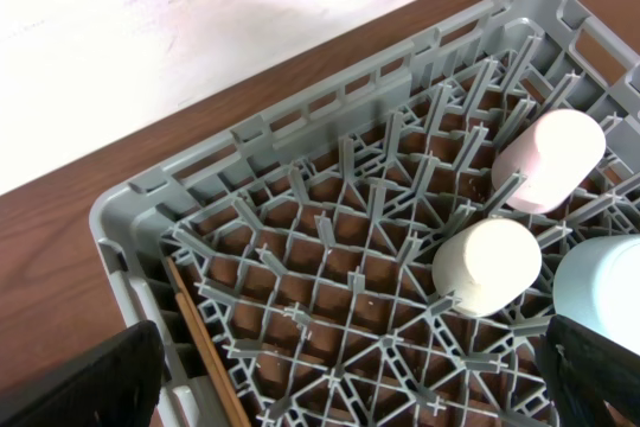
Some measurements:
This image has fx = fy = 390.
gripper aperture needed for the white cup @ (486, 261)? 7.2 centimetres.
How wide is the pink cup @ (555, 153), for grasping purposes? 6.2 centimetres.
Tell me the actual length of the pink cup @ (555, 153). 10.0 centimetres.
Between the chopstick @ (210, 356) and the white cup @ (486, 261), which is at greater depth? The chopstick.
Checking: how far is the pink cup @ (555, 153) from my camera right now? 31.0 centimetres.
Compute the depth of the grey rack @ (299, 212) in camera coordinates. 39.6 centimetres.
